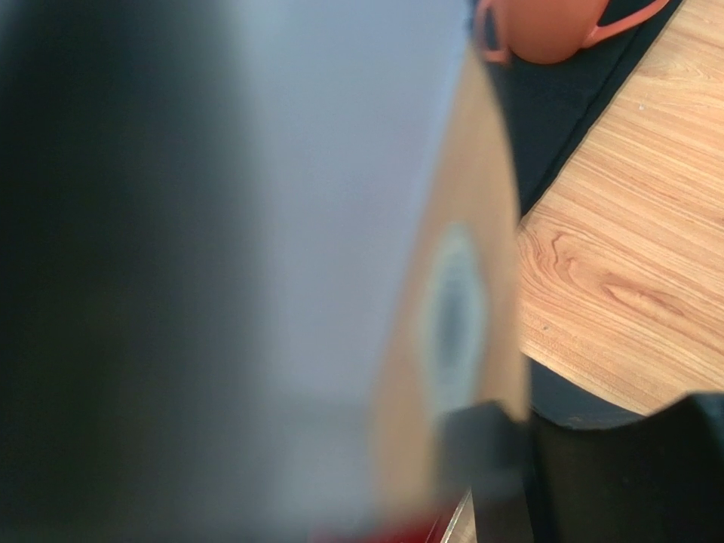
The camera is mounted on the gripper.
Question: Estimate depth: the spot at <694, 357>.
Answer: I'd say 27.1cm.

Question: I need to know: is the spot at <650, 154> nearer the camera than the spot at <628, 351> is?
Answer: No.

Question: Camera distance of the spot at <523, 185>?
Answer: Estimated at 32.3cm.

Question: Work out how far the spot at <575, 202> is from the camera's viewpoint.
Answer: The spot at <575, 202> sits about 32.3cm away.

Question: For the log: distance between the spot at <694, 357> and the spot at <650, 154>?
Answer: About 14.6cm, straight-line.

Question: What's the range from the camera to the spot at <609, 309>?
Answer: Its depth is about 29.1cm.

